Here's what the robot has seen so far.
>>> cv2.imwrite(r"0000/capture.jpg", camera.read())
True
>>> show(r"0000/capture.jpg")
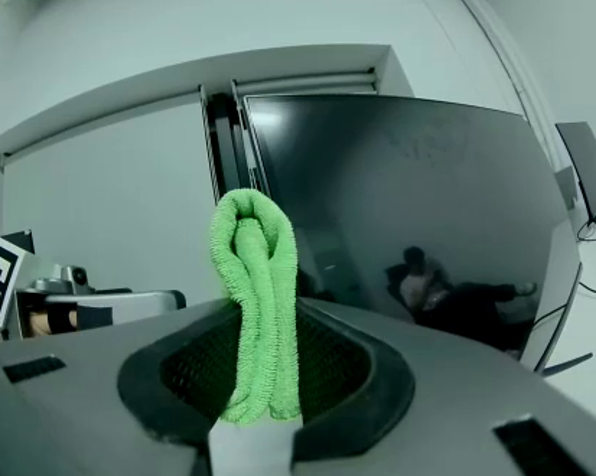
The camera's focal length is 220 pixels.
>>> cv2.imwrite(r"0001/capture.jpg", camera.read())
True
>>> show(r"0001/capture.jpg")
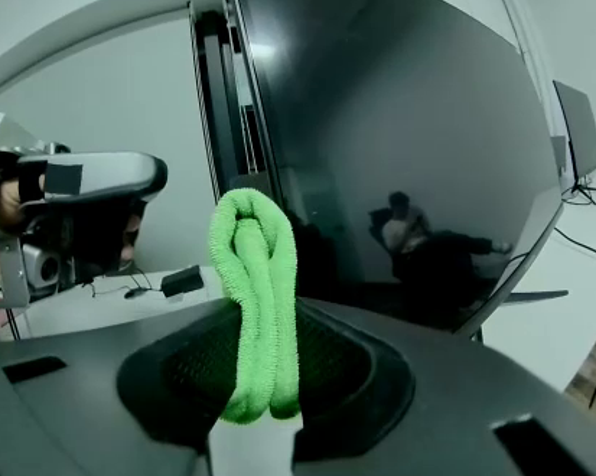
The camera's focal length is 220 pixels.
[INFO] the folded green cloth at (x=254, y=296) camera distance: 9.8 centimeters.
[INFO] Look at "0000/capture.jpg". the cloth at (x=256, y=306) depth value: 9.6 centimeters.
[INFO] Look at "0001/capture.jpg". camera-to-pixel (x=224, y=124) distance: 75.9 centimeters.
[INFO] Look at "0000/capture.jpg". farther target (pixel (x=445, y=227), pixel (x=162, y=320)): Pixel (x=445, y=227).
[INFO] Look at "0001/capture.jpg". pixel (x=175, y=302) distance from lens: 44.3 centimeters.
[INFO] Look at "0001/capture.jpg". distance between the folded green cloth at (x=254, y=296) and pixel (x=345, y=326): 4.1 centimeters.
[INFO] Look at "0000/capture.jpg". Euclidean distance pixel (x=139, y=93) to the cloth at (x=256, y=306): 103.1 centimeters.
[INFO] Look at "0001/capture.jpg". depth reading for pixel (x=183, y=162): 69.9 centimeters.
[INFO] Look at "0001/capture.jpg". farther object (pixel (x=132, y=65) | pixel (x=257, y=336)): Pixel (x=132, y=65).
